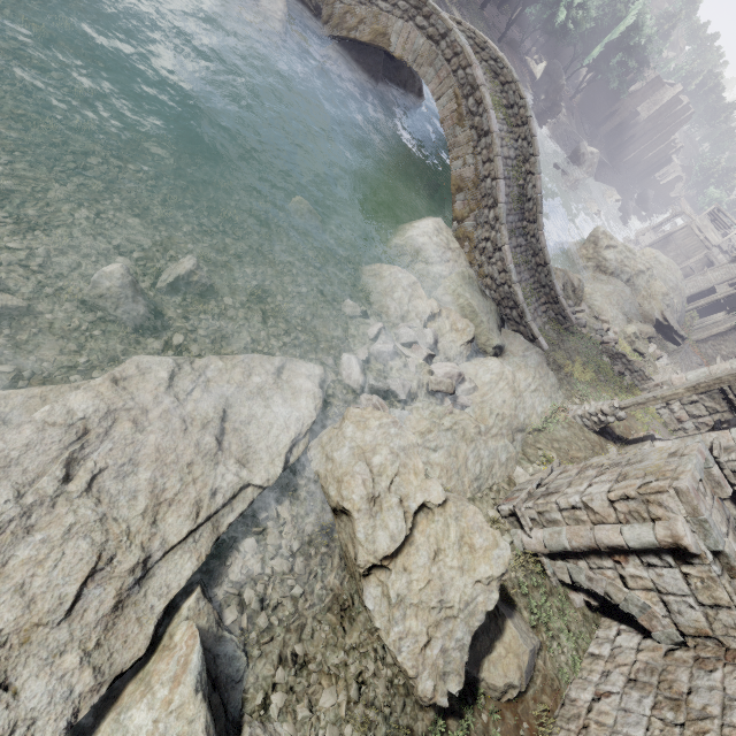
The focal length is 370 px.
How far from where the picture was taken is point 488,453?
9.39m

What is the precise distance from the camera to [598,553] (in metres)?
7.05

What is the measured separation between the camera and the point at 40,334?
6090mm

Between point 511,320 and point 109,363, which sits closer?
point 109,363

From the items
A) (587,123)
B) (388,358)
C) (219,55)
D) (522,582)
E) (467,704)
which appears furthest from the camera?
(587,123)

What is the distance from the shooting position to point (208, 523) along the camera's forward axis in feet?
17.6

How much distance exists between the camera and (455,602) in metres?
5.04

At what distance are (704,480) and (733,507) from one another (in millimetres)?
4944

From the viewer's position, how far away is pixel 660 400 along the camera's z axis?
412 inches

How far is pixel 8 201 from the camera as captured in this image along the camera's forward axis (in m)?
6.91

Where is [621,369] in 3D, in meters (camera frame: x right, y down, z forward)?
(10.77, 0.07, 15.62)

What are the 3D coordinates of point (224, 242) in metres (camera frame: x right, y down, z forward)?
(-3.63, -3.19, 9.32)

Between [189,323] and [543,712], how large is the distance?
30.9 feet

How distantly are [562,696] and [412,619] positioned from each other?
3877 mm

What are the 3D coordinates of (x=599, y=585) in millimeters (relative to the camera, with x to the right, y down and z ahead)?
(4467, 4201, 7094)

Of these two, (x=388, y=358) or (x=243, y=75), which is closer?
(x=388, y=358)

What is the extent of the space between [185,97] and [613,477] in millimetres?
14830

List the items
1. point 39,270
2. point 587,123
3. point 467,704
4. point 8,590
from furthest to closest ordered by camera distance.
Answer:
point 587,123 > point 39,270 > point 467,704 > point 8,590

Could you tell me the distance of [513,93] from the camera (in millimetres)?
14609

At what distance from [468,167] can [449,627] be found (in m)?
13.5

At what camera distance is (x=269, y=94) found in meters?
13.3

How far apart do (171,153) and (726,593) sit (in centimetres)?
1479

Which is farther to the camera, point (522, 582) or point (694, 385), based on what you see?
point (694, 385)
